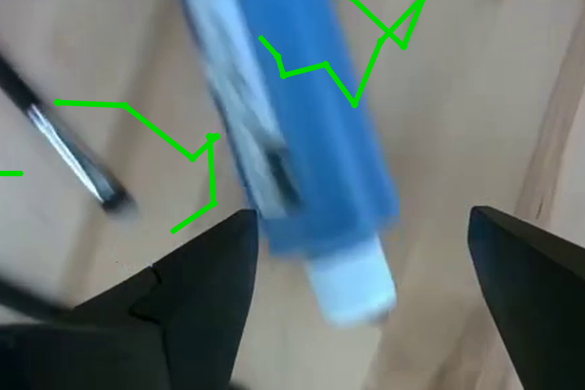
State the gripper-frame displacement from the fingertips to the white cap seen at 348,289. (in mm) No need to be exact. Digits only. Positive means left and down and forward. [5, 33, 22]
